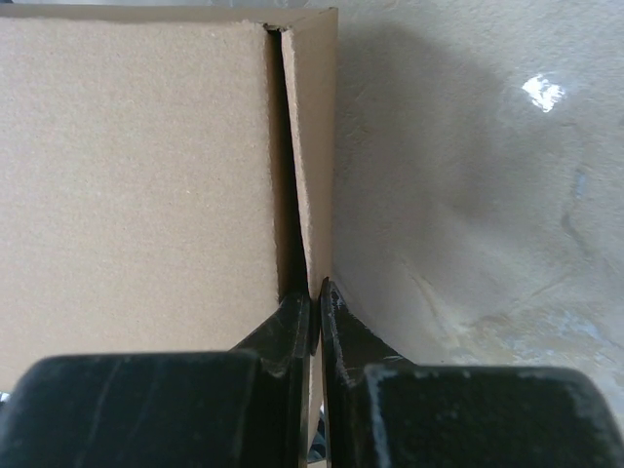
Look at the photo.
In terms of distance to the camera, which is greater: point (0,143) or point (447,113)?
When point (0,143) and point (447,113) are compared by camera distance, the farther is point (447,113).
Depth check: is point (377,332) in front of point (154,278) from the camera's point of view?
no
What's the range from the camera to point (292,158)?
Seen from the camera, point (292,158) lies at a depth of 0.108 m.
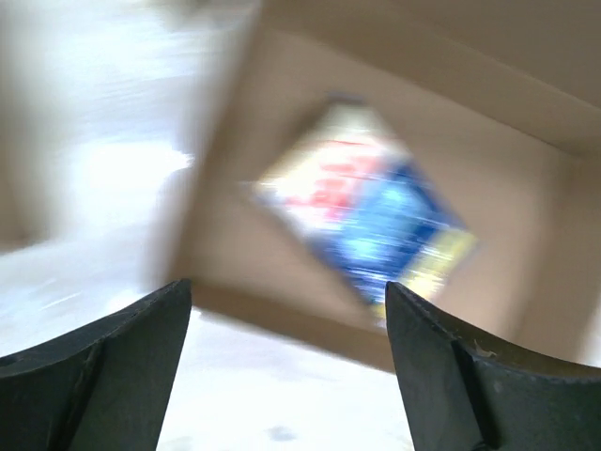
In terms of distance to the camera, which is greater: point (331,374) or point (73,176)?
When point (331,374) and point (73,176) are compared by camera distance, the farther is point (331,374).
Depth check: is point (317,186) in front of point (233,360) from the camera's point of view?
yes
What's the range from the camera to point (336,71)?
Seen from the camera, point (336,71) lies at a depth of 0.252 m.
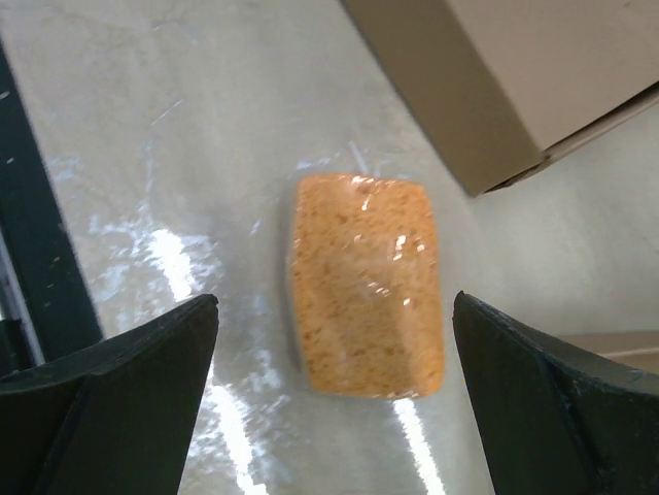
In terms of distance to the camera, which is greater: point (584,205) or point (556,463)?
When point (584,205) and point (556,463) are compared by camera distance, the farther is point (584,205).
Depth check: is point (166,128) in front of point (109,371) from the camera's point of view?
no
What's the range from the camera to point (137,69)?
Seen from the camera, point (137,69) lies at a depth of 0.219 m.
